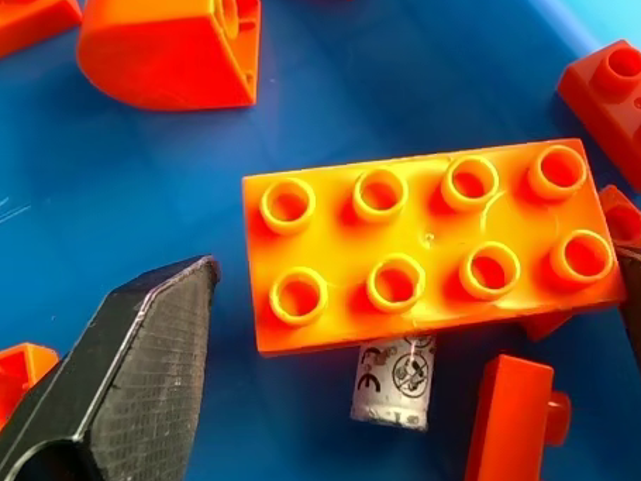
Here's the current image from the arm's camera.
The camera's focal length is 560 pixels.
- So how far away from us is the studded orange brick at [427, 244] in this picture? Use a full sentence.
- The studded orange brick at [427, 244] is at a depth of 8.9 centimetres.
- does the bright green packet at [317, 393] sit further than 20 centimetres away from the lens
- The camera can't see the bright green packet from here.
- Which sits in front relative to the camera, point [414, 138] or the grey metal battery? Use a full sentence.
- Between point [414, 138] and the grey metal battery, the one closer to the camera is the grey metal battery.
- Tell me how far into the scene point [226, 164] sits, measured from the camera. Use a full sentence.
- From the lens, point [226, 164] is about 12.6 centimetres away.
